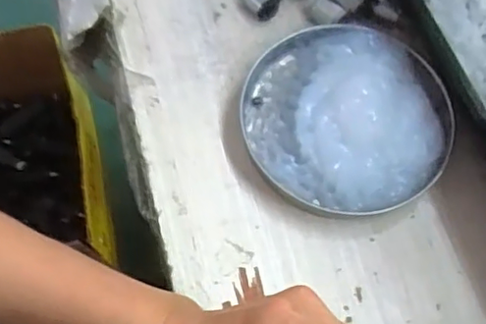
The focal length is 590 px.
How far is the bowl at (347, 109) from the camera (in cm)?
40.4
